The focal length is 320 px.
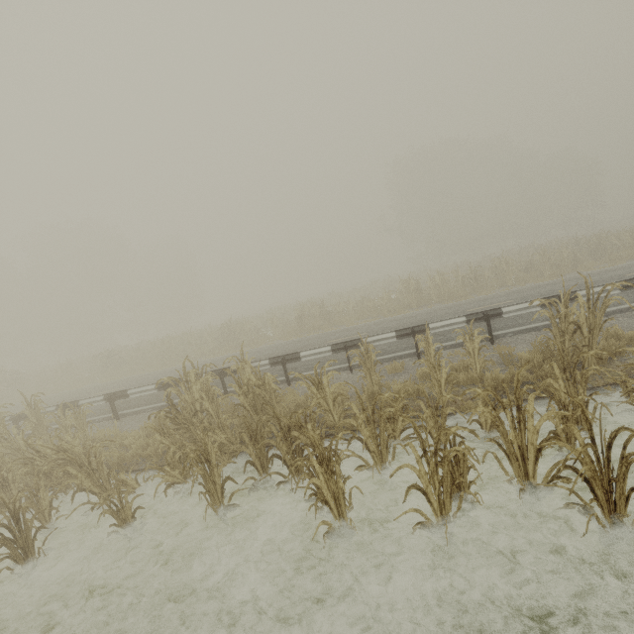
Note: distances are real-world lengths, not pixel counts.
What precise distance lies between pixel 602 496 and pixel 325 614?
10.7ft

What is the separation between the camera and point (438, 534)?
3.90 m

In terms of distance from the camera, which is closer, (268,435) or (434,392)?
(434,392)

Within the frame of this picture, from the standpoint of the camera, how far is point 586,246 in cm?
1983

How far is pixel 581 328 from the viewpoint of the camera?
5.93 metres

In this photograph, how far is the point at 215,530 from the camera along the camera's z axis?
17.9 feet

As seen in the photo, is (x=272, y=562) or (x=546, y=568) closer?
(x=546, y=568)

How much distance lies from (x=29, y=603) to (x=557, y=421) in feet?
27.6

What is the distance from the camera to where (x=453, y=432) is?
376cm

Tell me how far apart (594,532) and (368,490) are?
3004 mm

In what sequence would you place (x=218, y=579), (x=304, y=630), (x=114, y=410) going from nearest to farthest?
(x=304, y=630), (x=218, y=579), (x=114, y=410)

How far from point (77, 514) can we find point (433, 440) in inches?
299

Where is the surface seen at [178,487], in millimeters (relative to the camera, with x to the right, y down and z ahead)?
(-2910, 3599, 6676)

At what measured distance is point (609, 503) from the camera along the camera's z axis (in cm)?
334

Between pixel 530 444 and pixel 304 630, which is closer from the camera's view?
pixel 304 630

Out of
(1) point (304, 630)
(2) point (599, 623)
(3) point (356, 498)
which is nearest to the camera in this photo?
(2) point (599, 623)

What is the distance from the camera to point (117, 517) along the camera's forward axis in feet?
17.4

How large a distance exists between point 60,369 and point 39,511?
897 inches

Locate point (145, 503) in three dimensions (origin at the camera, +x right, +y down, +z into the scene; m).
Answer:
(-3.58, 3.88, 6.59)

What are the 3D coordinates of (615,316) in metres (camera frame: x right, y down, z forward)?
(8.09, -0.01, 8.59)
